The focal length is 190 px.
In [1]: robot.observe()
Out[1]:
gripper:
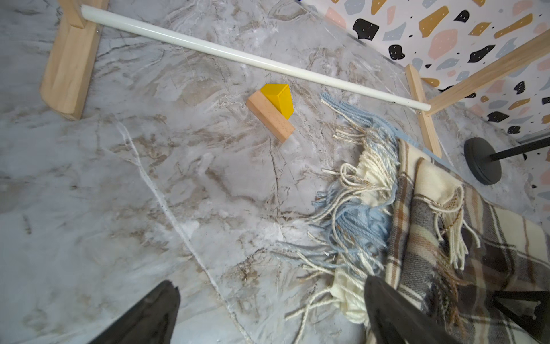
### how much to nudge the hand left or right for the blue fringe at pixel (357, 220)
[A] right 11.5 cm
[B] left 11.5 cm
A

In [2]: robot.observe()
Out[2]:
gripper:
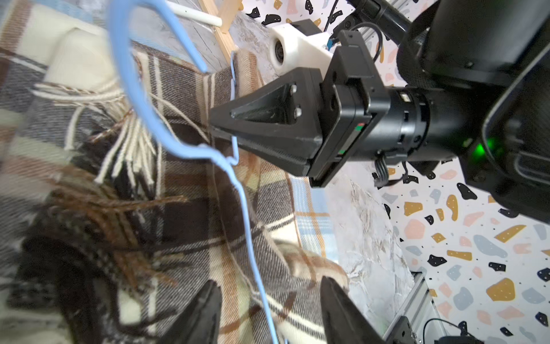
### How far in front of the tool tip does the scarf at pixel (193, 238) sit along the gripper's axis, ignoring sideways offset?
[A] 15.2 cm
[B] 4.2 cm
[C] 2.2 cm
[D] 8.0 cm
D

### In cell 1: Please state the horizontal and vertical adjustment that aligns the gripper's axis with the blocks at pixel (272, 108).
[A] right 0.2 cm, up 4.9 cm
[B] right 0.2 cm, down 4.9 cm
A

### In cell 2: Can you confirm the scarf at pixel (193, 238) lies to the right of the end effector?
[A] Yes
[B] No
B

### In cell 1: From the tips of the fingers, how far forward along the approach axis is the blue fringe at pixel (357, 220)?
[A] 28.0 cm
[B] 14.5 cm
B

